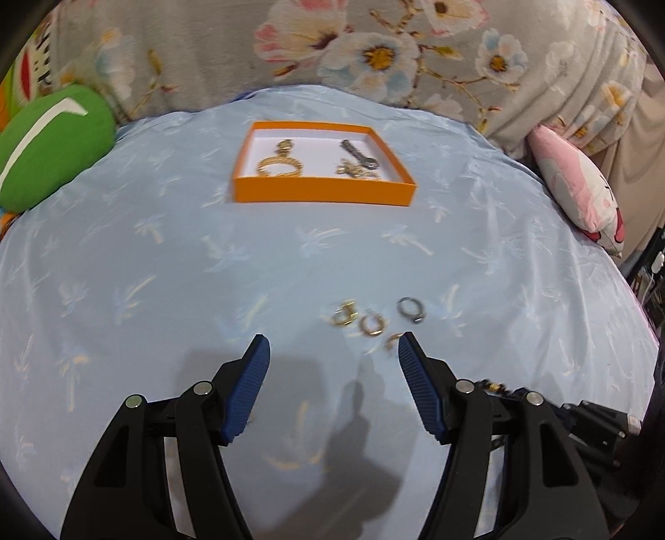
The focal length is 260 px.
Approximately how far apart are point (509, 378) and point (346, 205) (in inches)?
9.29

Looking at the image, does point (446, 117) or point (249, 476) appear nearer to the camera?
point (249, 476)

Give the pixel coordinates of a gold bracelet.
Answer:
(277, 165)

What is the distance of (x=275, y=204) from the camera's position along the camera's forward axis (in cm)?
26.0

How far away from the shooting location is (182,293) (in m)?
0.171

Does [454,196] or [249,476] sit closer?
[249,476]

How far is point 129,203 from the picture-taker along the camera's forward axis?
0.233 metres

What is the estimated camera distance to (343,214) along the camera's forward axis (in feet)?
0.868

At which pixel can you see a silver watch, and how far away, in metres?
(360, 155), 0.365 metres

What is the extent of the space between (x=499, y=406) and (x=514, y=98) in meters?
0.753

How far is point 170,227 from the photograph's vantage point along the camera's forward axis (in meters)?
0.216

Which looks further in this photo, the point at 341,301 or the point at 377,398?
the point at 341,301

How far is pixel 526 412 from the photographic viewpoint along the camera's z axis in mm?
54

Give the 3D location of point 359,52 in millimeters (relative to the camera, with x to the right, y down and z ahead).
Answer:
(55, -447, 383)

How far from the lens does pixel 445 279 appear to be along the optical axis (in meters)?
0.221

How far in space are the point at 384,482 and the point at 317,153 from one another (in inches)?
15.57

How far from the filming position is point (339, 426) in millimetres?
128

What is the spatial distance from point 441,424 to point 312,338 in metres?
0.113

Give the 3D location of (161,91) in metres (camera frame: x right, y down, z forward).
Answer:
(-0.370, -0.384, 0.355)
